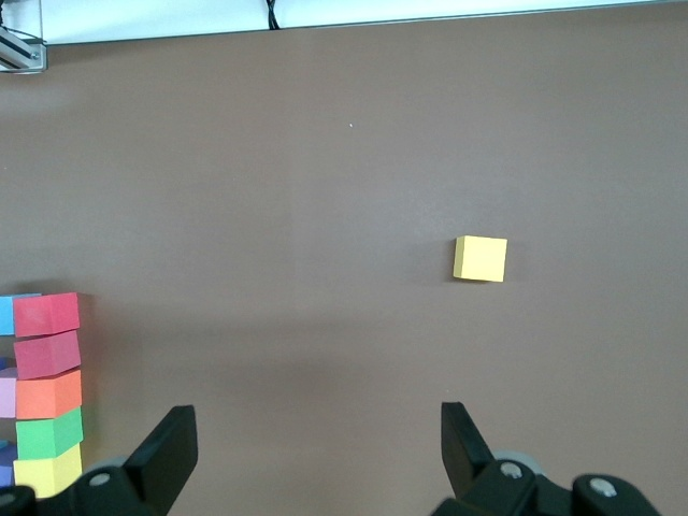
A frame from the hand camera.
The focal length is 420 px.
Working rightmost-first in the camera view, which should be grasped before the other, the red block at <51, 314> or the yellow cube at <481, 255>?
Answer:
the yellow cube
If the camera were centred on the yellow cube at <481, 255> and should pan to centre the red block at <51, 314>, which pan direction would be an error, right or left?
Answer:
right
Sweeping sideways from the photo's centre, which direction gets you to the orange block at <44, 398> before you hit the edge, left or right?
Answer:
left
